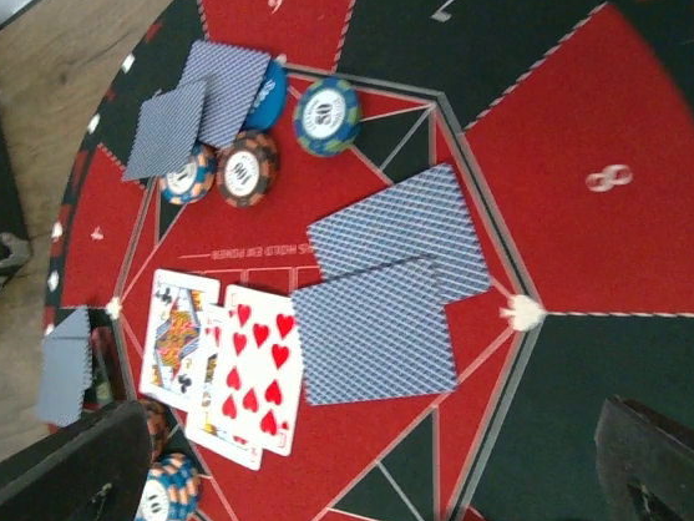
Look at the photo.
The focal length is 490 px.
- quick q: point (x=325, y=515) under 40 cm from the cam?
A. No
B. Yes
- B
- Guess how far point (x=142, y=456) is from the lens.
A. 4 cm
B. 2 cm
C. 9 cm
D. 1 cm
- C
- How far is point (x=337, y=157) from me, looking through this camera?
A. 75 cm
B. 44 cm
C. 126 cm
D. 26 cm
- D
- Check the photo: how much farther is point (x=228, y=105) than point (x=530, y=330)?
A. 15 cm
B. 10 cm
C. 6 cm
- B
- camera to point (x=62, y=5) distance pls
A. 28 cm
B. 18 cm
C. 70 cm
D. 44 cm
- D
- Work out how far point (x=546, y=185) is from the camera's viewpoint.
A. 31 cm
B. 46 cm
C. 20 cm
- C
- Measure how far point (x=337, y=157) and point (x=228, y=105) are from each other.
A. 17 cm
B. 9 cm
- B
